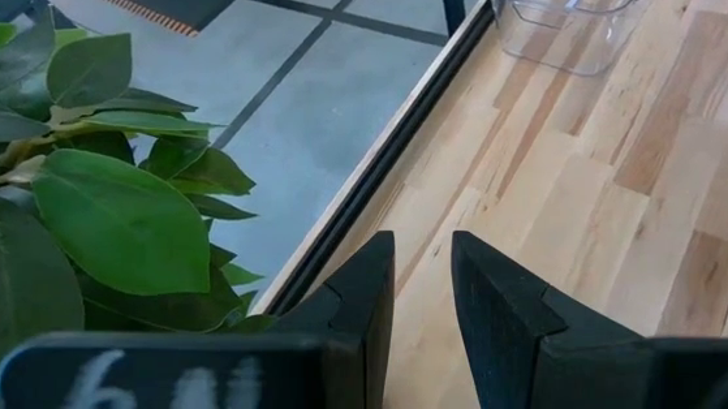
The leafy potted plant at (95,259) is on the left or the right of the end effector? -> left
